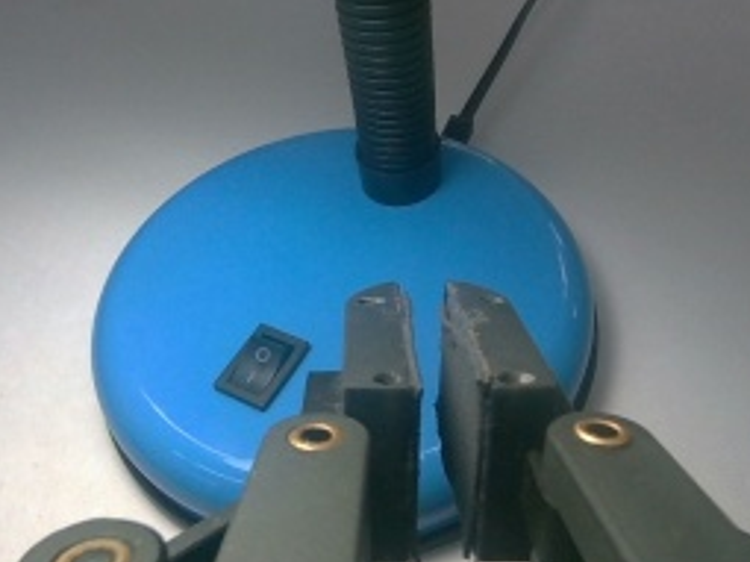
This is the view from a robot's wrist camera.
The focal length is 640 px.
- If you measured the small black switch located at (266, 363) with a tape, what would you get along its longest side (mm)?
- 20 millimetres
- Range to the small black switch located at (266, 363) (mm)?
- 155 millimetres
